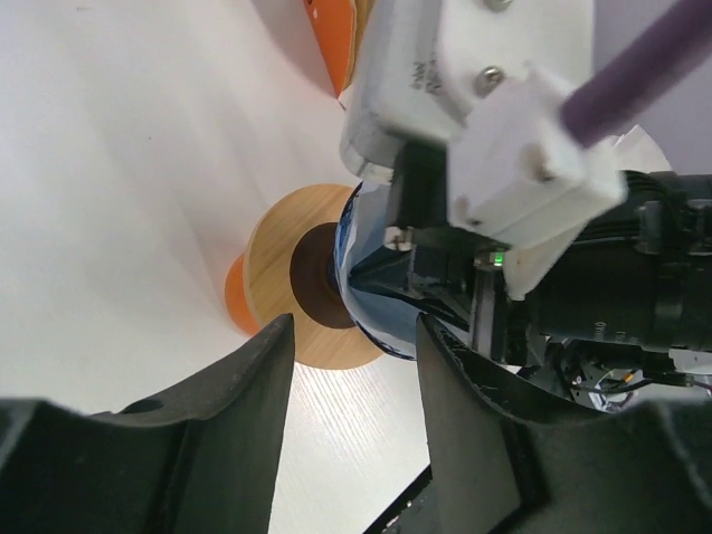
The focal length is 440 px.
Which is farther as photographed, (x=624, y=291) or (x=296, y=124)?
(x=296, y=124)

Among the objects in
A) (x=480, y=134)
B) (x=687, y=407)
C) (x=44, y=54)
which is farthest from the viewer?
(x=44, y=54)

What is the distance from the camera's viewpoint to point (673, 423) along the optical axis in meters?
0.033

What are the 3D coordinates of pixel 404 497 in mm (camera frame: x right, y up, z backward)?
(49, -237, -443)

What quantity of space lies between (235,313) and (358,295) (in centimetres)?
20.8

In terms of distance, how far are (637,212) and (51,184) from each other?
375 millimetres

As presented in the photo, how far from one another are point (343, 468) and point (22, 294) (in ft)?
0.995

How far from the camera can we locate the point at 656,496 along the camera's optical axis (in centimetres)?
3.4

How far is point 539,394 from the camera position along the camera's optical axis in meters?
0.080

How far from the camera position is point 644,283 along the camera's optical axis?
128 mm

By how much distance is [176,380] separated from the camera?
1.159 ft

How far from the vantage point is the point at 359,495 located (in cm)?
41.9

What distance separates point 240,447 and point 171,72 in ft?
1.293

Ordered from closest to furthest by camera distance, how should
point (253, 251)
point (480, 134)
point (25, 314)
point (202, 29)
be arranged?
point (480, 134)
point (253, 251)
point (25, 314)
point (202, 29)

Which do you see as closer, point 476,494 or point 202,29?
point 476,494

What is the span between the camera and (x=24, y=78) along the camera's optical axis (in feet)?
1.082

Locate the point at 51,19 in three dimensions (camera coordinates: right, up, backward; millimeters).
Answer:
(-240, 195, -345)

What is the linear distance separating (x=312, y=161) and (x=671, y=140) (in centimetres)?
63.4

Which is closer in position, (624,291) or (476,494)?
(476,494)

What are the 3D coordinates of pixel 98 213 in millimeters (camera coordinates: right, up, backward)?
(-202, 42, -342)

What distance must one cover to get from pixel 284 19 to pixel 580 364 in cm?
56.9

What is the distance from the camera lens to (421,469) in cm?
45.9

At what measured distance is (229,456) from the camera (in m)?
0.074
